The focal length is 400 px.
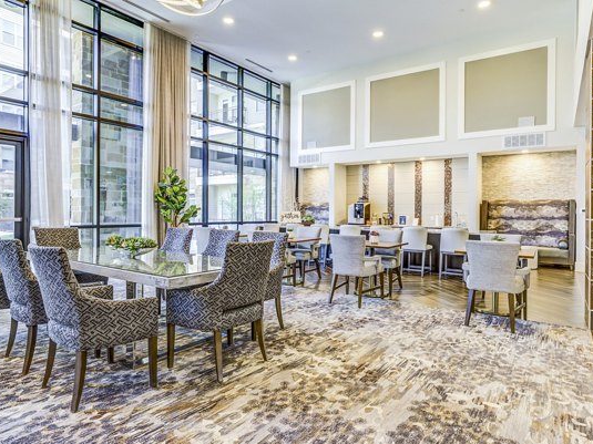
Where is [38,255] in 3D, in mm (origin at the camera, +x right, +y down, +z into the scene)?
(-1616, 208, 2479)

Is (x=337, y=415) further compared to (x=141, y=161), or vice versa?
(x=141, y=161)

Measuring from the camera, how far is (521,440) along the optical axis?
7.30 feet

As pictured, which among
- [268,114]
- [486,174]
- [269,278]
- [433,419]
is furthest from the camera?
[268,114]

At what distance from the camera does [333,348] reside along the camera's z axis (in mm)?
3627

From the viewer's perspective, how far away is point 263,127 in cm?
1112

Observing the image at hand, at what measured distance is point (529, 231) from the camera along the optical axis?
9.06 m

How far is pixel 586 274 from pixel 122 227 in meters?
7.23

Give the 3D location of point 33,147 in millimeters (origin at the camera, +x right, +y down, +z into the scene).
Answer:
(-4085, -1154, 6157)

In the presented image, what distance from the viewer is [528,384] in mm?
2933

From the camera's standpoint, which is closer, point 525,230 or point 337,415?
point 337,415

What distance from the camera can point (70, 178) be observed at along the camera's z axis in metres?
6.71

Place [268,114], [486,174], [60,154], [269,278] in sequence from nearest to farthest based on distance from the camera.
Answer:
[269,278], [60,154], [486,174], [268,114]

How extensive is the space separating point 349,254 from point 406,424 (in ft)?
9.98

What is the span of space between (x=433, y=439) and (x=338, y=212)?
29.5ft

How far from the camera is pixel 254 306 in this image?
3184 millimetres

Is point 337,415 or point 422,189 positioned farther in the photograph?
point 422,189

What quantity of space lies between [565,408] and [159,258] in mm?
3300

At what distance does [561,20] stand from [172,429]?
9.40m

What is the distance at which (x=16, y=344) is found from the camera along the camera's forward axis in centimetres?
354

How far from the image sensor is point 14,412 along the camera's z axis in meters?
2.37

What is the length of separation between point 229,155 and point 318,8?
4.11 m

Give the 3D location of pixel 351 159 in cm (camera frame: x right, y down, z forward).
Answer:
(142, -160, 1048)
